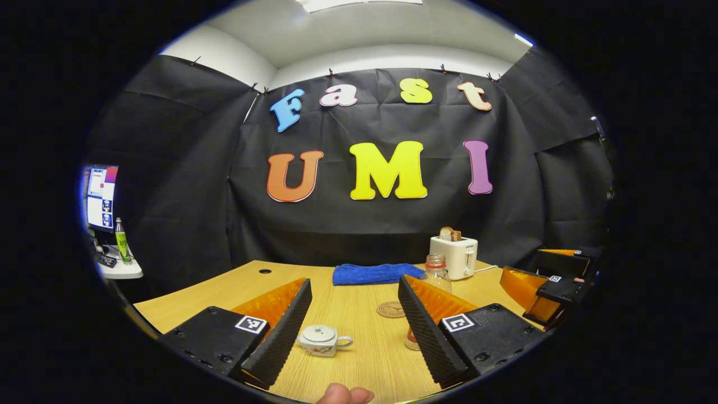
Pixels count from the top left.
### Are the camera and the spot at (445,223) less than 200 centimetres apart?
Yes.

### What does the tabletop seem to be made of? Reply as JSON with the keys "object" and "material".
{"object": "tabletop", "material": "wood or wood-look laminate"}

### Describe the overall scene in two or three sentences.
A fisheye view looks past a pair of black and orange gripper jaws at a light wooden table holding a few household items. Behind the table hangs a dark backdrop decorated with big colourful letters. A screen and a green bottle can be seen off to the left.

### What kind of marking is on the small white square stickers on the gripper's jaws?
A black-and-white square code pattern

